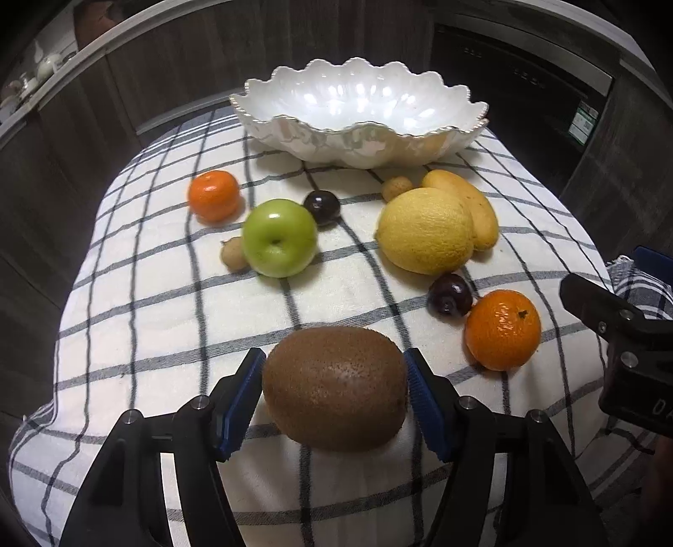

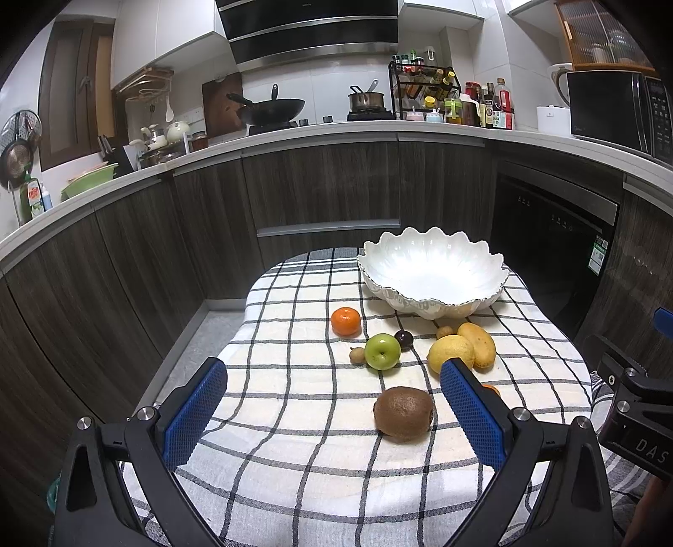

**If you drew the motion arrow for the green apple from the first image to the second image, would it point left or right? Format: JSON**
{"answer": "right"}

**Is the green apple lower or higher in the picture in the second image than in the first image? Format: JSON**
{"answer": "lower"}

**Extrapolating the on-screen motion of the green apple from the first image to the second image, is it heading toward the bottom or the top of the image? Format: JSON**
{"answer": "the bottom"}

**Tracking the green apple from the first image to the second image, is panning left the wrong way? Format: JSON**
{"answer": "yes"}

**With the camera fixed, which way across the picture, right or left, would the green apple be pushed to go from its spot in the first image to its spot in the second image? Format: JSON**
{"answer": "right"}

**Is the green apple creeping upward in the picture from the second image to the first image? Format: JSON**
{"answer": "yes"}

